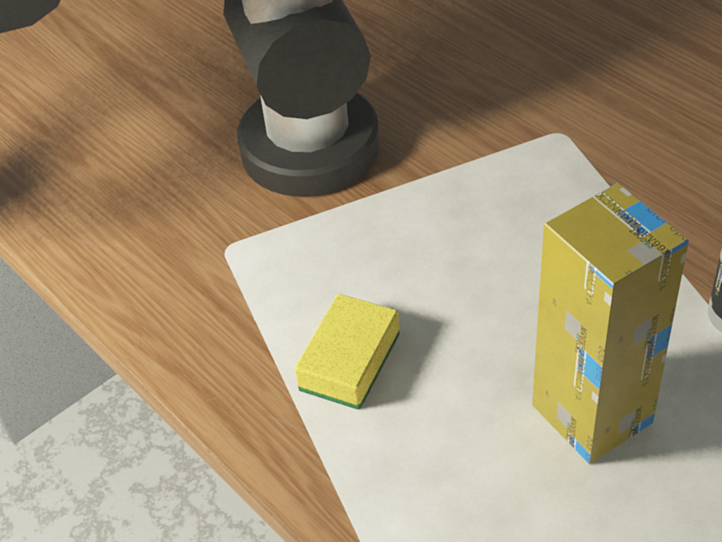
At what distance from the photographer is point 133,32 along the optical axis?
4.413ft

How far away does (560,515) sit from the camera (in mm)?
900

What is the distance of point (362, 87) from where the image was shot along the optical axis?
125.3 centimetres

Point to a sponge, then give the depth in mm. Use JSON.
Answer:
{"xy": [347, 351], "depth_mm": 978}

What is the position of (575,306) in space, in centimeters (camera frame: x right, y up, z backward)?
(14.8, -2.5, -82.8)

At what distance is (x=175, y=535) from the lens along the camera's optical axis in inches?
65.29

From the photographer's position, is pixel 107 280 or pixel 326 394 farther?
pixel 107 280

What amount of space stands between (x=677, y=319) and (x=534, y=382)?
159 mm

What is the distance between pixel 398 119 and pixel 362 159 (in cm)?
9.4

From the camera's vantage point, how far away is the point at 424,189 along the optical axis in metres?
1.15

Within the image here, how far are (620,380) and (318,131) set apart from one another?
0.40 meters

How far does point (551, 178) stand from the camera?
1143mm

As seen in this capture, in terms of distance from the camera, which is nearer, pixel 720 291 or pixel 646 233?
pixel 646 233

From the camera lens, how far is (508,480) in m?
0.92

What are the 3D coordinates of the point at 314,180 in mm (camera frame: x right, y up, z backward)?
(-43, 85, -1128)

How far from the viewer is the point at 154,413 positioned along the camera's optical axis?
5.908 ft

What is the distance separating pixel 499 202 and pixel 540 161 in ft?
0.23

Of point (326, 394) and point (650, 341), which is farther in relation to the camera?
point (326, 394)
